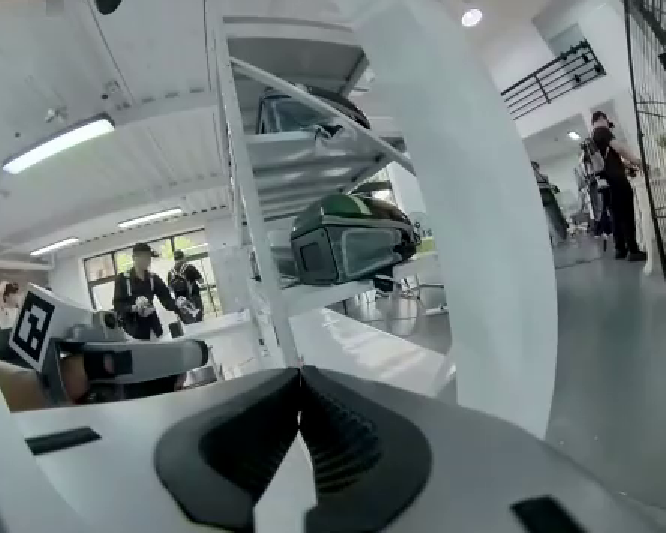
[request] Give the 3D distance separating the surface at (x=402, y=316) and the surface at (x=288, y=128).
(1) 157.4 cm (2) 330.2 cm (3) 228.0 cm (4) 478.3 cm
[reply] 3
[request] Find which of the surface at (x=288, y=128) and the surface at (x=299, y=173) lies farther from the camera.
(1) the surface at (x=288, y=128) (2) the surface at (x=299, y=173)
[reply] 2
[request] Checking: how far is the surface at (x=402, y=316) from my camera right now?
(1) 245.1 cm (2) 133.1 cm (3) 72.2 cm (4) 451.5 cm
[reply] 1
[request] Tell me the distance from the viewpoint to the surface at (x=203, y=170).
(1) 467.0 cm (2) 305.4 cm
[reply] 2
[request] Depth-wise, how much farther is the surface at (x=431, y=317) than the surface at (x=345, y=77)?
(1) 134.3 cm (2) 69.7 cm
[reply] 1
[request] Is the gap between the camera and the surface at (x=480, y=135) smaller than 70 cm?
(1) Yes (2) No
[reply] 1
